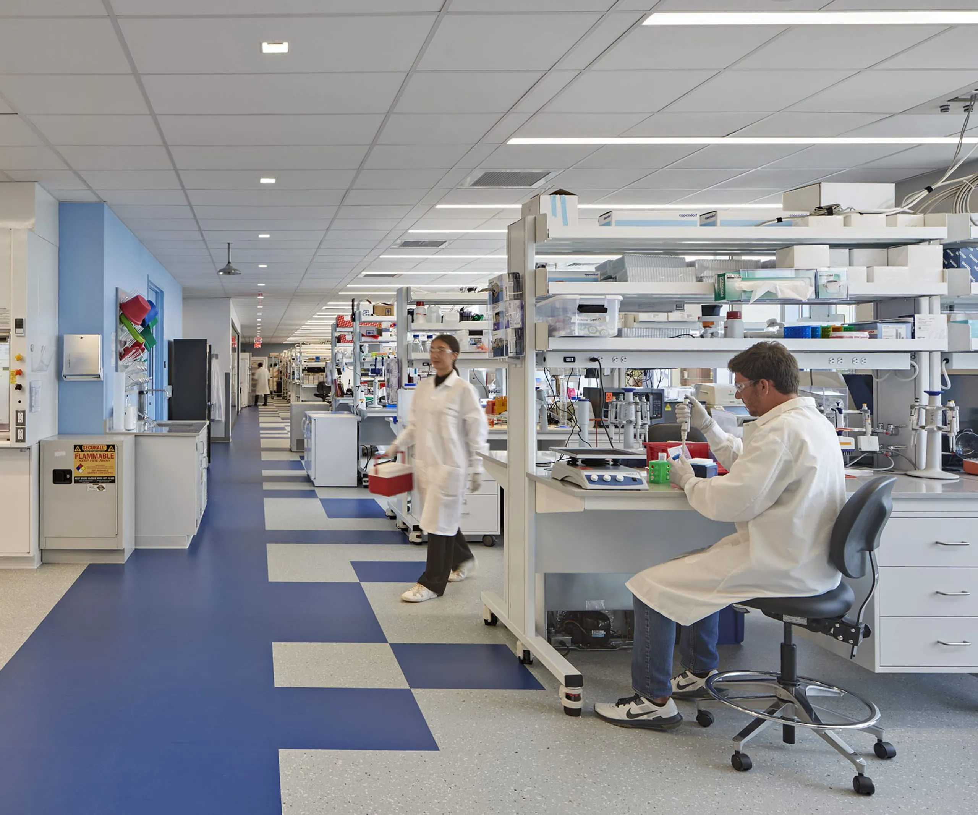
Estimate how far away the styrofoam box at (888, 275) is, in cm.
366.2
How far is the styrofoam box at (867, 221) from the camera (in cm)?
374.2
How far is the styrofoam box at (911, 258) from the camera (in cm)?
369.5
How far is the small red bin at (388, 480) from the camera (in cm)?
478.9
